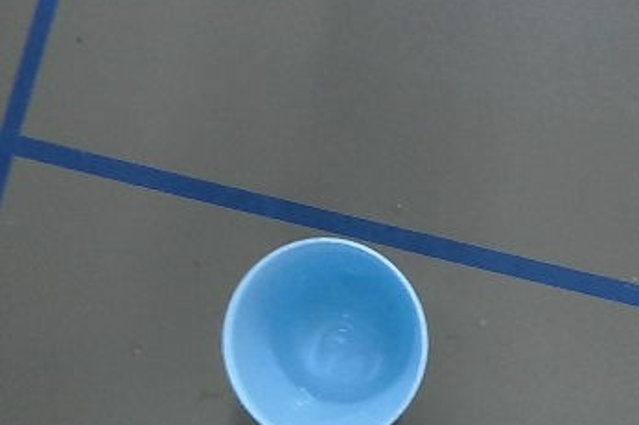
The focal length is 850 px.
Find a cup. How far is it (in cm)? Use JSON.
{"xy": [325, 337], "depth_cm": 38.8}
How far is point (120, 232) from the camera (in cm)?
42.0
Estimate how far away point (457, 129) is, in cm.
42.2
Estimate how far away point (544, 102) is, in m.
0.423
